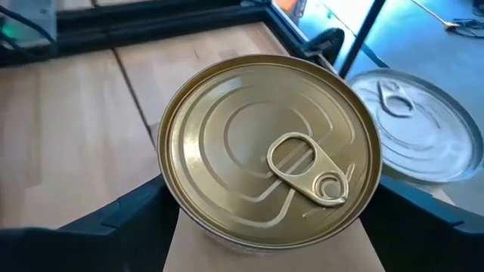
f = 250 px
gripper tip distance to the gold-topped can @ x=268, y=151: 2.7 cm
